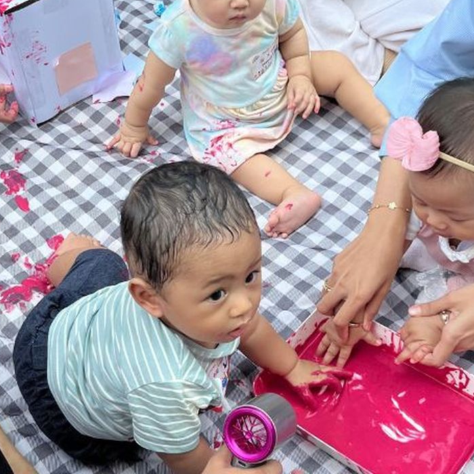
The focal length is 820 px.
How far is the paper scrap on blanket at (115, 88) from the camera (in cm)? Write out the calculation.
Endpoints: (94, 104), (138, 73)
Real size ≈ 11.4 cm
Size in pixels = √((138 - 94)² + (104 - 73)²) = 54 px
Depth = focal length × real size / size in pixels = 820 × 11.4 / 54 = 173.1 cm
